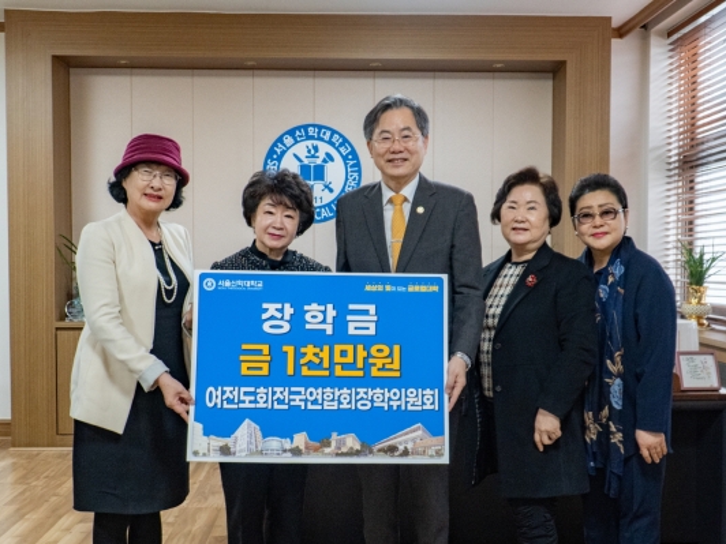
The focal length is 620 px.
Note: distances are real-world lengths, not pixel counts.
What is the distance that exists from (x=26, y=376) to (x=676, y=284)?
4.26 m

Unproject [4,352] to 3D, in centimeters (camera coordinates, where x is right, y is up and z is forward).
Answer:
(-242, -54, 421)

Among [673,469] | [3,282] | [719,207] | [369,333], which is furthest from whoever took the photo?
[3,282]

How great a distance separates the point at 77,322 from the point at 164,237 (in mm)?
2580

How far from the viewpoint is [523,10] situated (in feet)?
12.7

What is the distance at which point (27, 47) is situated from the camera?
3.89 metres

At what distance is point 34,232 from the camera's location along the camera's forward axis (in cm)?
394

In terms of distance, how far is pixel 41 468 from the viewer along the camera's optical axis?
11.8 ft

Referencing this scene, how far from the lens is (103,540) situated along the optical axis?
5.53 feet

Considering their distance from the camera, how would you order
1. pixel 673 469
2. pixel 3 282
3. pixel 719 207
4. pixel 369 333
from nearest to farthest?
1. pixel 369 333
2. pixel 673 469
3. pixel 719 207
4. pixel 3 282

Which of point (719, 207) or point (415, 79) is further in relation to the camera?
point (415, 79)

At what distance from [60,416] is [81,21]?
2.49 m

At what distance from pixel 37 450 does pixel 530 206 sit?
3587 millimetres

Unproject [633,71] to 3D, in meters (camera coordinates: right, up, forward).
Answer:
(1.85, 1.37, 4.26)

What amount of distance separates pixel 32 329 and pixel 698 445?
3.70 m

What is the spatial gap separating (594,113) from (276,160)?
210 centimetres

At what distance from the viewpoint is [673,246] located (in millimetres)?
4163

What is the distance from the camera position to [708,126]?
12.3ft

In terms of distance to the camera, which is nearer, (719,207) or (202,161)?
(719,207)

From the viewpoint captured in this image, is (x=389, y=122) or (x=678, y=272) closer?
(x=389, y=122)

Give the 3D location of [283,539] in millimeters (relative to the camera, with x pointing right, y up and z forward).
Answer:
(-217, -728, 1699)

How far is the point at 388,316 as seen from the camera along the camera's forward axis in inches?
61.5

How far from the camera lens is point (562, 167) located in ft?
13.3
